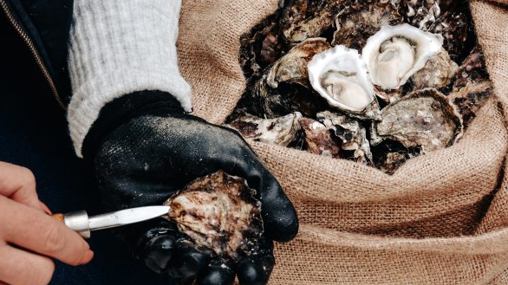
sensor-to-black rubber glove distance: 69 centimetres
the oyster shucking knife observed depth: 65 centimetres
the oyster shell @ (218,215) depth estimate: 68 centimetres
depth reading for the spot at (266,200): 68 centimetres
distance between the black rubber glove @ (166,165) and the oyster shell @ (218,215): 6 centimetres
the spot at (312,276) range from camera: 74 centimetres
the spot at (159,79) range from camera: 72 centimetres
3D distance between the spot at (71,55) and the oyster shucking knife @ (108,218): 17 centimetres
